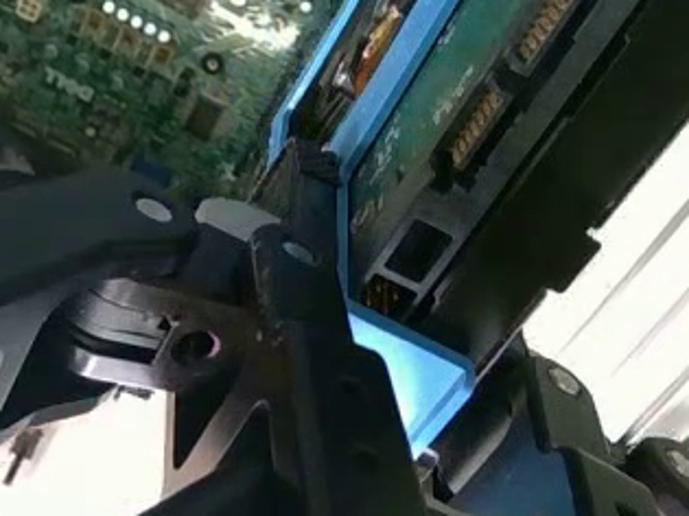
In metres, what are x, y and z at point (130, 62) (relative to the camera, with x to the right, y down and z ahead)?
(-0.109, -0.099, 0.442)

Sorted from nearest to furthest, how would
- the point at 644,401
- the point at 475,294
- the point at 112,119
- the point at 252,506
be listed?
the point at 252,506 → the point at 475,294 → the point at 112,119 → the point at 644,401

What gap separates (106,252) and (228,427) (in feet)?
0.08

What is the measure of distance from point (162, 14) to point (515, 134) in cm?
34.6

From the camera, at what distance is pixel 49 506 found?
2.064ft

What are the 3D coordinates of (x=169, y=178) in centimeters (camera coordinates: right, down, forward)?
(-9.5, -4.3, 47.3)

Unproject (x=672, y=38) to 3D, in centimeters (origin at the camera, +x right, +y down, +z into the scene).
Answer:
(4.1, -2.8, 11.1)

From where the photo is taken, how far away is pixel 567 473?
101mm

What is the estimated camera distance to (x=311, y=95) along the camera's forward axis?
205 mm

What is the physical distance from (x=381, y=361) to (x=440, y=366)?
0.100 feet

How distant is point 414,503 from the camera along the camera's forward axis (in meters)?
0.08

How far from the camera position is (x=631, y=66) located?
11.3 cm

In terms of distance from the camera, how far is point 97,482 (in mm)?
615

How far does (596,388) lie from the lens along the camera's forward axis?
0.57 metres

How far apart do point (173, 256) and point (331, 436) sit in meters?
0.04

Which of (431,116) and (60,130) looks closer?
(431,116)

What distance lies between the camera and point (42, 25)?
43.2 centimetres

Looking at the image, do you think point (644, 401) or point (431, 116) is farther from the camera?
point (644, 401)

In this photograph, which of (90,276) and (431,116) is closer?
(90,276)

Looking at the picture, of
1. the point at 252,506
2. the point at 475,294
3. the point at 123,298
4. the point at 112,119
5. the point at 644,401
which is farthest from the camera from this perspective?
the point at 644,401

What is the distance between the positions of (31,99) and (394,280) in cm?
37.4

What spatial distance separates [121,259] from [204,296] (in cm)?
1.6

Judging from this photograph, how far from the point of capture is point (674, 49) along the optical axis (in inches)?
4.39
